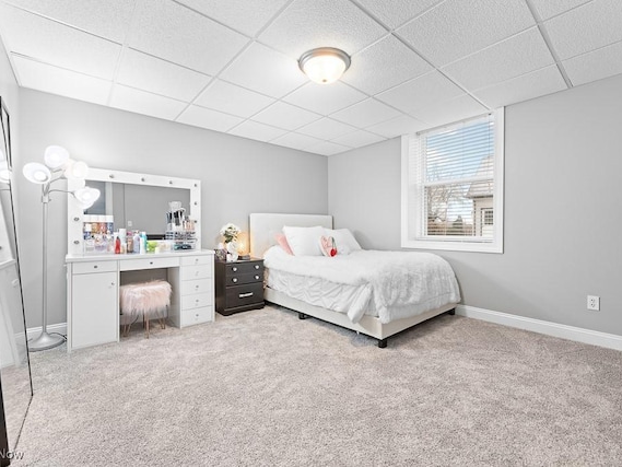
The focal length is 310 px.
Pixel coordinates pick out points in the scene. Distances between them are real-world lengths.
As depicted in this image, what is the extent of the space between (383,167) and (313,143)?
1.12 meters

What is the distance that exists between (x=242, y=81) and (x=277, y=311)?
2.62 m

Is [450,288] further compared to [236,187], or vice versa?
[236,187]

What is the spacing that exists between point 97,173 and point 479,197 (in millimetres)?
4280

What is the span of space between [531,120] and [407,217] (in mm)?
1729

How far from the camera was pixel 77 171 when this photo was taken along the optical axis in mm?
2894

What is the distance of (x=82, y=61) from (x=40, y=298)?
86.5 inches

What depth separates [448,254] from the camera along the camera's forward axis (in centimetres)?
384

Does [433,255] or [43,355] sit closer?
[43,355]

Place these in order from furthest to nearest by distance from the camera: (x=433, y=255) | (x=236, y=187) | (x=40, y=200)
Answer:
(x=236, y=187) > (x=433, y=255) > (x=40, y=200)

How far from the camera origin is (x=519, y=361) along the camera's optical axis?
7.93 feet

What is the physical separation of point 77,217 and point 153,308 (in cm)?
121

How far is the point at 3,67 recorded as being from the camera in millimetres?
2264

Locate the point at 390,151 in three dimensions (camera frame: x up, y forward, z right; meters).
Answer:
(1.19, 4.47, 1.17)

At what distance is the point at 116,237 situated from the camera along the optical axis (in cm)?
323

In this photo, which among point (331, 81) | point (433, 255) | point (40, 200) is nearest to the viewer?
point (331, 81)

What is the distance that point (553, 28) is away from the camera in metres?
2.04

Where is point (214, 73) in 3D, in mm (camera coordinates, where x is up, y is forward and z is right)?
(1367, 2636, -822)

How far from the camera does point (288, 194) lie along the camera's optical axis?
16.2 feet

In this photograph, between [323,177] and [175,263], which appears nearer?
[175,263]

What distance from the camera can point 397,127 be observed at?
395cm

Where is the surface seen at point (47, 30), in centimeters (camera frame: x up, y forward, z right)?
(136, 206, -176)

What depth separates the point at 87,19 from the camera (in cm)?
195
